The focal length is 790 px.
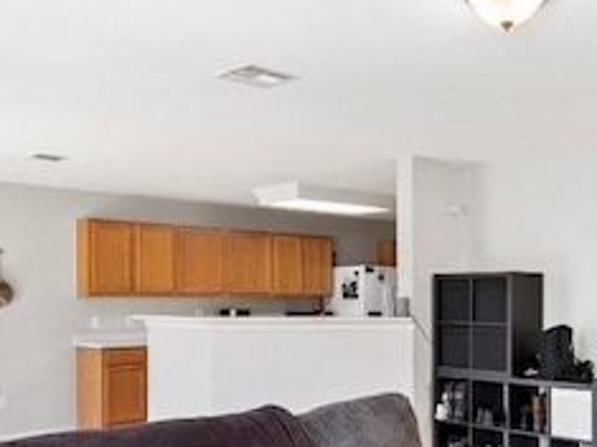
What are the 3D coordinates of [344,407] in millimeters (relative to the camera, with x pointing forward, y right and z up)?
(2651, 162, -626)

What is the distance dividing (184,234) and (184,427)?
6069mm

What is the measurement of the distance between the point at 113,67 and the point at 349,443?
7.09 feet

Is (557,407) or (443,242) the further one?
(443,242)

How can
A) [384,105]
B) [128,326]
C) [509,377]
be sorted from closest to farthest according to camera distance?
[384,105], [509,377], [128,326]

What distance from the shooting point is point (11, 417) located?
24.1ft

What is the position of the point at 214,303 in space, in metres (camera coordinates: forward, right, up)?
(8.78, -0.85, -0.89)

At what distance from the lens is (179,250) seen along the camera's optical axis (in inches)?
325

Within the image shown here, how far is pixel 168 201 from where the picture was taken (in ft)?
27.9

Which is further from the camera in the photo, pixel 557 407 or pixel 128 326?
pixel 128 326

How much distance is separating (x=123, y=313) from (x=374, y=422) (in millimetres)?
5841

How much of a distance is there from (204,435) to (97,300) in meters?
5.90

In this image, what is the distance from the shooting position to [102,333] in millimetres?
7899

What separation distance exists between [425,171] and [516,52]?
2553mm

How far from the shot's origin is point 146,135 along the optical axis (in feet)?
17.6

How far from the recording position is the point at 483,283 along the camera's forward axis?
5633mm

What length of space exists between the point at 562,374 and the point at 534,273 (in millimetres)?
867

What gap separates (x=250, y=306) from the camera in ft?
29.7

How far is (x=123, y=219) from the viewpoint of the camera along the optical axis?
26.7ft

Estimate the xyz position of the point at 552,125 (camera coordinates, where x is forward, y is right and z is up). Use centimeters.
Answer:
(468, 155, 59)

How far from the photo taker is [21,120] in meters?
5.00

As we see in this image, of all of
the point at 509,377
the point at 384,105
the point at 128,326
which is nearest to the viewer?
the point at 384,105
